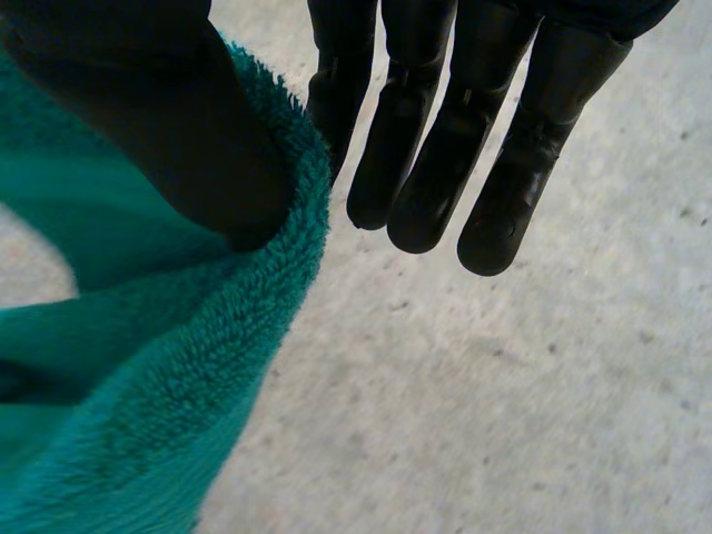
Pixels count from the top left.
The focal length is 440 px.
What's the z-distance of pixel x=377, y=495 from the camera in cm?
47.7 cm

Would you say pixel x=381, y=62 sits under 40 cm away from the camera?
no

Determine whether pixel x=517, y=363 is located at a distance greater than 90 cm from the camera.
no

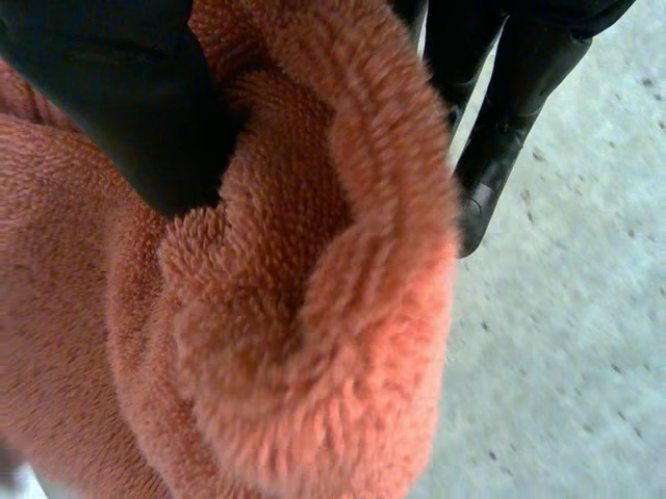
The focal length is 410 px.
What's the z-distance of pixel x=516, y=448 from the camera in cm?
42.4 cm

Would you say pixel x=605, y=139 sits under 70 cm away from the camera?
yes

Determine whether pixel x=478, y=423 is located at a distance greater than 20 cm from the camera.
yes

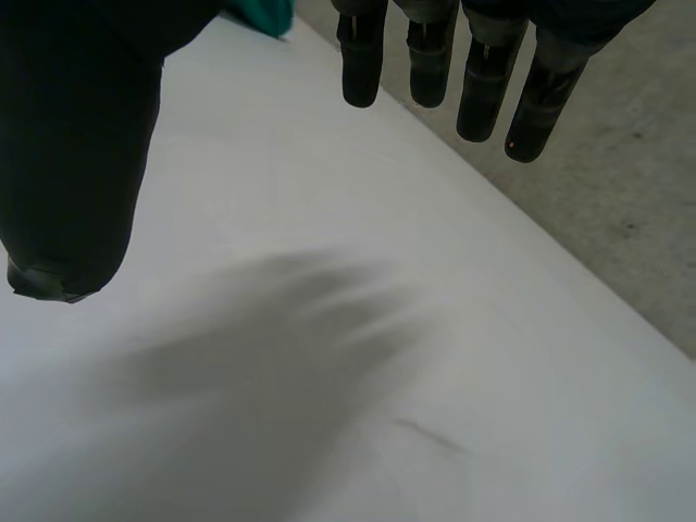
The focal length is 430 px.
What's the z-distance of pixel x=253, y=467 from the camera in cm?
15.2 cm

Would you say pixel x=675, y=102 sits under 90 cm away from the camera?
yes

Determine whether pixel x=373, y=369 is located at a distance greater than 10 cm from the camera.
yes

